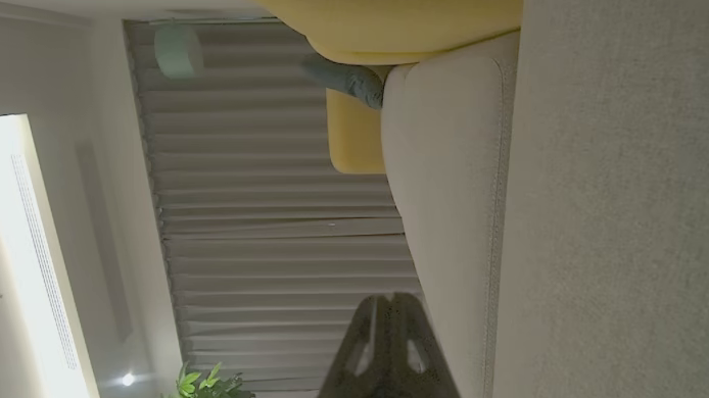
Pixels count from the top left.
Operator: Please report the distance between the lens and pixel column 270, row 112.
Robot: 12.5 feet
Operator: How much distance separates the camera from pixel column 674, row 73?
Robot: 0.6 feet
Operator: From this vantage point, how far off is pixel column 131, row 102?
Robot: 12.3 feet
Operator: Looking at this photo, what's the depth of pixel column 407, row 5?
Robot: 1.8 feet
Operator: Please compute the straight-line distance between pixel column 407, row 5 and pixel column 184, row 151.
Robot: 11.7 feet
